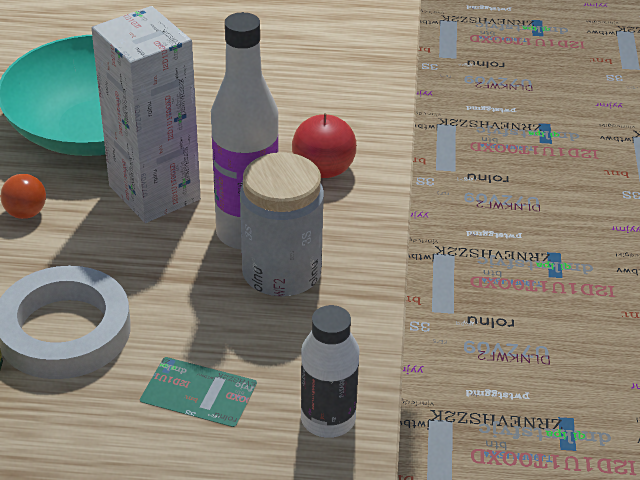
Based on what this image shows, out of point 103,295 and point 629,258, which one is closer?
point 103,295

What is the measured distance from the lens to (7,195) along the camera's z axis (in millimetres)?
1242

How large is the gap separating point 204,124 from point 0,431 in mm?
442

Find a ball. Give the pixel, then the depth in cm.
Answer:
[23, 196], 124.0 cm

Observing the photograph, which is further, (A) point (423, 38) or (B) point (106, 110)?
(A) point (423, 38)

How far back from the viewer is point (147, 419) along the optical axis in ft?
3.56

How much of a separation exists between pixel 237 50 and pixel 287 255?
183 millimetres

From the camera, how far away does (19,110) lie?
1.36 meters

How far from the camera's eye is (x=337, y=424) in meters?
1.06

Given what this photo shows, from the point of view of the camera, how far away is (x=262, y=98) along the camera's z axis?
1146 mm

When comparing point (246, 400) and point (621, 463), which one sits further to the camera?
point (621, 463)

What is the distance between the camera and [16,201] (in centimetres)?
124.0

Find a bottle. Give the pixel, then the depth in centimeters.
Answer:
(240, 122), 114.7 centimeters

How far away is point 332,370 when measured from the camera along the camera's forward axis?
3.348ft

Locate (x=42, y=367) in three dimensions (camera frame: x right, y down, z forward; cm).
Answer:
(-23.2, 10.7, 110.6)

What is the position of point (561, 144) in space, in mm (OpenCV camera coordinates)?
(474, -187, 2593)

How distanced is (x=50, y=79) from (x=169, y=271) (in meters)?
0.31

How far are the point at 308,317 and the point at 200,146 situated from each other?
27.1 centimetres

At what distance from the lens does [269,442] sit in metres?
1.07
